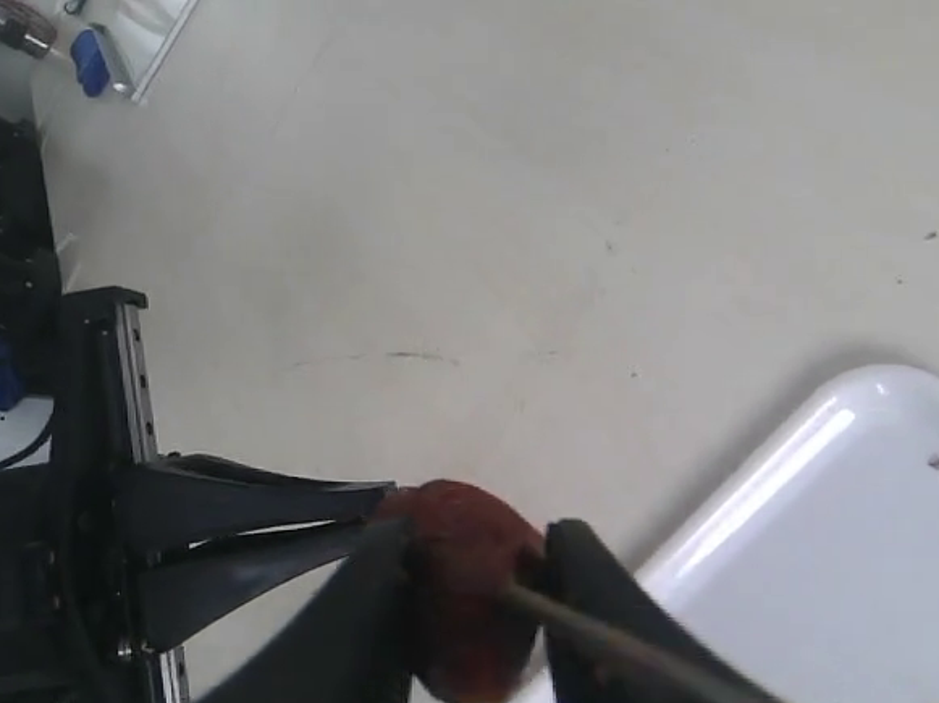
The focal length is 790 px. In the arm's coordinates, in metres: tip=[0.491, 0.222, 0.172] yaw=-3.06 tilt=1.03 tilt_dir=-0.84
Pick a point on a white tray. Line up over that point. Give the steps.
White tray: at (836, 572)
Where the gripper would land: (486, 579)
Offset right in the picture: about -0.019 m, ignoring height (the point only appears right of the landing spot because of the viewpoint)
Offset up in the picture: about 0.023 m
Picture right, in the arm's axes = (cos(yaw), sin(yaw)) = (cos(-3.06), sin(-3.06)) = (-0.997, -0.082)
Picture up, in the arm's axes = (-sin(yaw), cos(yaw)) = (0.082, -0.997)
Move = offset right * picture right + offset up * picture up = -0.019 * (-0.997, -0.082) + 0.023 * (0.082, -0.997) = (0.021, -0.021) m
Target = tip + move = (0.491, 0.222) + (0.021, -0.021) = (0.512, 0.201) m
Distance to move = sqrt(0.021^2 + (-0.021)^2) = 0.030 m
Lined up already (within 0.02 m)? 0.030 >= 0.02, so no
